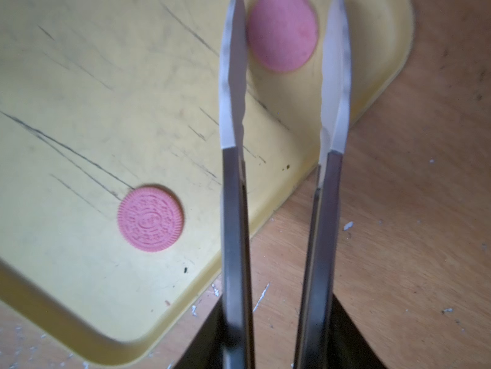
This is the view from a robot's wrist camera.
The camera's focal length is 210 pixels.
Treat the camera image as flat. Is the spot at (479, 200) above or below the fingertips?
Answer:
above
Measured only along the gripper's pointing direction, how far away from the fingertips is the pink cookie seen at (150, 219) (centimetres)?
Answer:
5.1
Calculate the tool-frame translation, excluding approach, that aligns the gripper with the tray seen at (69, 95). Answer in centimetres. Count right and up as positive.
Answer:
(-12.8, 7.6)
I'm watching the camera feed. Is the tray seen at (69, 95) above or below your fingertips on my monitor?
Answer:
above
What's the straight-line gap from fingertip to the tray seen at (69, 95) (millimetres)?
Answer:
166
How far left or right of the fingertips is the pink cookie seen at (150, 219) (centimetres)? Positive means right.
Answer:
-8.3
